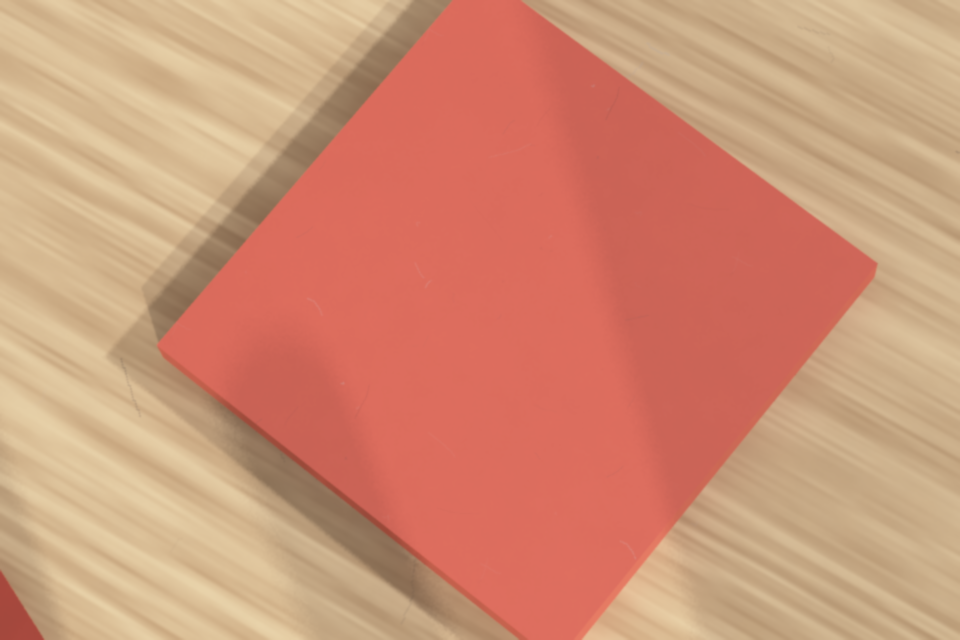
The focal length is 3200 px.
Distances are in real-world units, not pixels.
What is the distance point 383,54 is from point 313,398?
7.9 cm

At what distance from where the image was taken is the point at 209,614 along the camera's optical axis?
639mm

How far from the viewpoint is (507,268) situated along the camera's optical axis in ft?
2.121

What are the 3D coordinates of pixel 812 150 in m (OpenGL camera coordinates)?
(0.069, 0.035, -0.660)

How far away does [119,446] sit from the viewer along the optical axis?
650mm

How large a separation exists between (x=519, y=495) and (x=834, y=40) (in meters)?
0.119

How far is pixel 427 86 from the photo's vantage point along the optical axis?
658mm

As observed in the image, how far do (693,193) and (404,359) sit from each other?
0.068 metres

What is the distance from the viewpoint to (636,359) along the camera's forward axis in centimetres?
64.0

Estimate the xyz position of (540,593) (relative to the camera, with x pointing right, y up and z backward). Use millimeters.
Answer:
(12, -54, -627)

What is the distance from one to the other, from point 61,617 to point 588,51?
0.516 feet

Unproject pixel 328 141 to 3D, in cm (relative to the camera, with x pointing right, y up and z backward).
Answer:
(-3.2, 3.7, -66.6)

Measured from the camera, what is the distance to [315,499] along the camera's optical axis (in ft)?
2.115

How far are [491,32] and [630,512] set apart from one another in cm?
10.5

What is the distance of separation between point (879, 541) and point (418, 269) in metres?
0.107

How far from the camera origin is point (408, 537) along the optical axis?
2.073ft

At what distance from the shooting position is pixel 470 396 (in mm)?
639

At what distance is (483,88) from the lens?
2.157 ft
